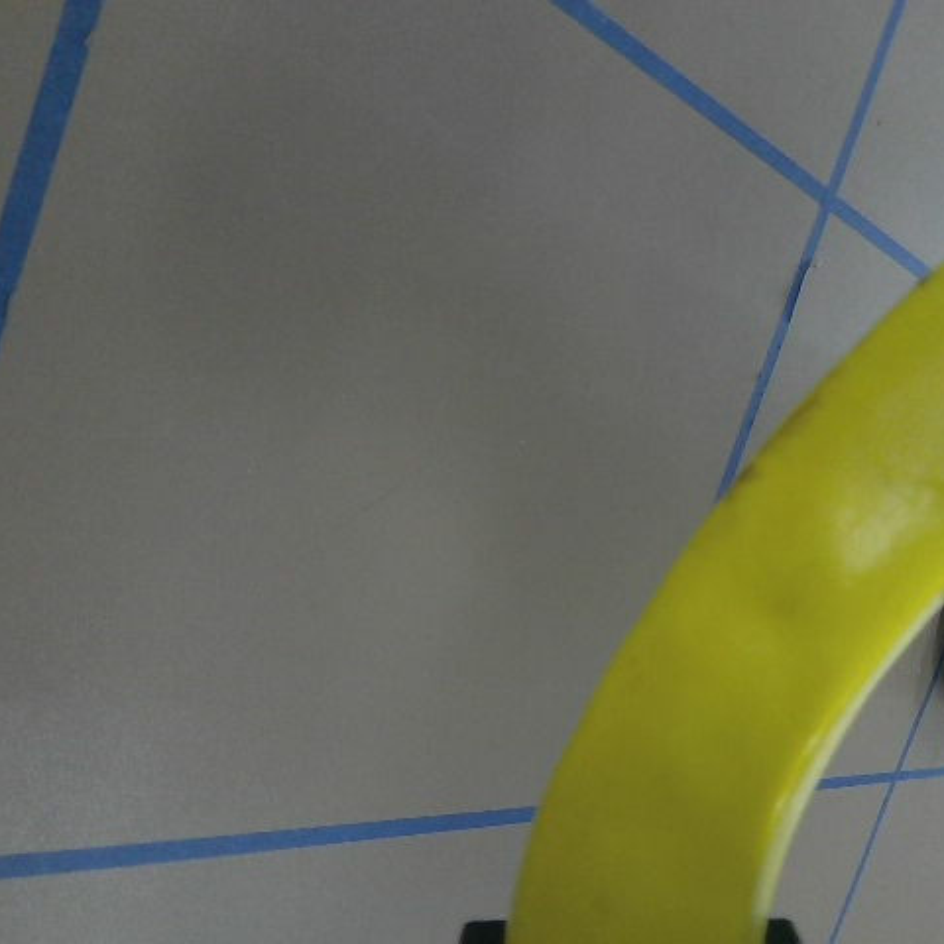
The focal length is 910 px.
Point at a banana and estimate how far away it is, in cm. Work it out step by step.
Location: (923, 451)
Edges: (730, 493), (922, 623)
Span in the image = √((922 - 730)² + (623 - 493)²) = 232 px
Actual span ≈ 3.1 cm
Depth = focal length · actual span / span in the image = 910 · 3.1 / 232 = 12.2 cm
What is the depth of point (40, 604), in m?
0.326
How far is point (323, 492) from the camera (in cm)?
38.5
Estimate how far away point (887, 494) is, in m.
0.119
